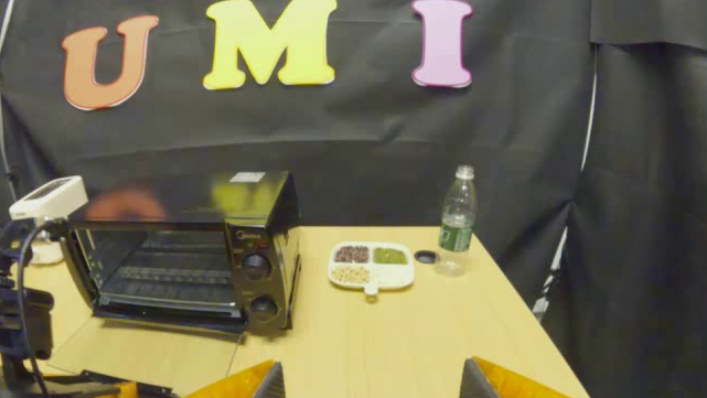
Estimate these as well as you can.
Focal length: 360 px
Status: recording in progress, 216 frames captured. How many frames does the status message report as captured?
The status message reports 216 frames captured.

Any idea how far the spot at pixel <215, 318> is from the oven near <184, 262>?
14.7 cm

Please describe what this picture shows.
The picture shows a wooden table holding a black toaster oven, a divided white dish of small grains or beans and a clear plastic bottle, in front of a black cloth backdrop with colourful letters.

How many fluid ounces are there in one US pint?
16 fluid ounces

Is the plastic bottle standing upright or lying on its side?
Standing upright

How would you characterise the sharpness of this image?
The image is slightly soft, though the main objects remain easy to recognise.

